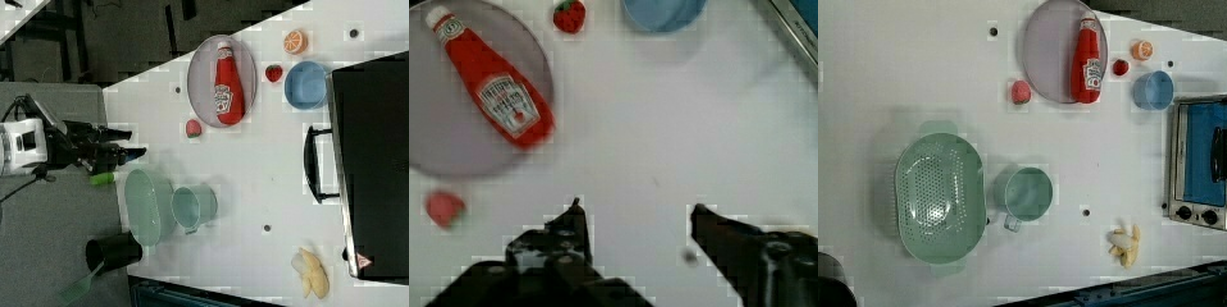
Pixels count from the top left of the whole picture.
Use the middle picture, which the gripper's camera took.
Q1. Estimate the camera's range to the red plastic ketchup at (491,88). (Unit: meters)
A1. 0.495 m

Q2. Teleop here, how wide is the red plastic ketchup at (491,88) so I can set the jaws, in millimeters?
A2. 64 mm

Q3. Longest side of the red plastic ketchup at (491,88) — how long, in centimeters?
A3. 21.2 cm

